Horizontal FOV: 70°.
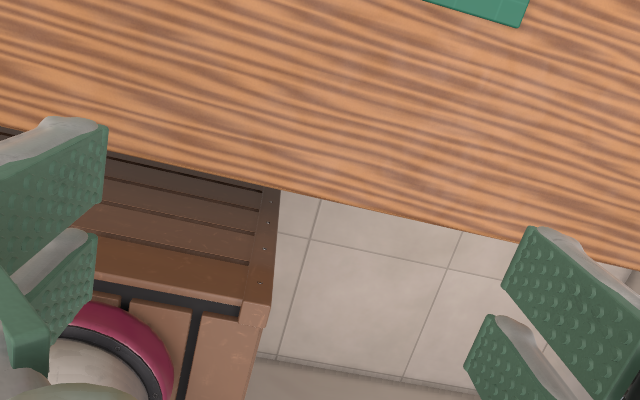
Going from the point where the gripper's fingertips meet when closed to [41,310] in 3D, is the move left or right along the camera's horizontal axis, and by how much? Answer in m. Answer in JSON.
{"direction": "left", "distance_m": 0.057}

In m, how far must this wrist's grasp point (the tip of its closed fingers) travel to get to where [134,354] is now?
0.363

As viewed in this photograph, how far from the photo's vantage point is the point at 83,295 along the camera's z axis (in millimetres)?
122

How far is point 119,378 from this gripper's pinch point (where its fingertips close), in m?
0.358

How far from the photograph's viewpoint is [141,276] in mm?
453

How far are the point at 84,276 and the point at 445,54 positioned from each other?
478 millimetres

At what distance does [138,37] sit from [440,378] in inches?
59.92

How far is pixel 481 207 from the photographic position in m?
0.584

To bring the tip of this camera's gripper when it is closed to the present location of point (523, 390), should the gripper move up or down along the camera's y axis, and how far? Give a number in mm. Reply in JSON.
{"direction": "down", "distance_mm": 30}

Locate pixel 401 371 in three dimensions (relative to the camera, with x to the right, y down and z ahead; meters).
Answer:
(0.285, 0.600, 1.601)

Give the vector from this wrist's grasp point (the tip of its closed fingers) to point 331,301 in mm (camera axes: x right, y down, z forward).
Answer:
(40, 311, 1351)

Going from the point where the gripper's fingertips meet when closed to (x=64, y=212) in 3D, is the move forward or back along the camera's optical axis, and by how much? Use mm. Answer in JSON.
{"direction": "back", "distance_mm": 31}

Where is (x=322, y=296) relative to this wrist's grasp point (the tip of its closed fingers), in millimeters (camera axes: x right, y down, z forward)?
(11, 293, 1342)

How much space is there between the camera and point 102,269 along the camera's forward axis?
44.7 cm

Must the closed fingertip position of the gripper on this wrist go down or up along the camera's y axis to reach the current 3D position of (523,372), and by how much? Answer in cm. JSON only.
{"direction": "down", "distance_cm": 2.7}

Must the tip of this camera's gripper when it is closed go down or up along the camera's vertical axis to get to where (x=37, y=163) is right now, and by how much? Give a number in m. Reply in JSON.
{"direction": "up", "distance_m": 0.024}

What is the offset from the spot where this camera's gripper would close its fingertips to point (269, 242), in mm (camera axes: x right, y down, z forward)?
(-61, 37, 457)

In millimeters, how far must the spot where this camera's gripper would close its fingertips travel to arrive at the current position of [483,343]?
58

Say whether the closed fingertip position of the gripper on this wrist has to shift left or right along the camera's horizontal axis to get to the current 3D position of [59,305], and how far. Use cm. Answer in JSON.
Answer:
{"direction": "left", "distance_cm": 5.7}

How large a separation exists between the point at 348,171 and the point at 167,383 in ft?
0.998
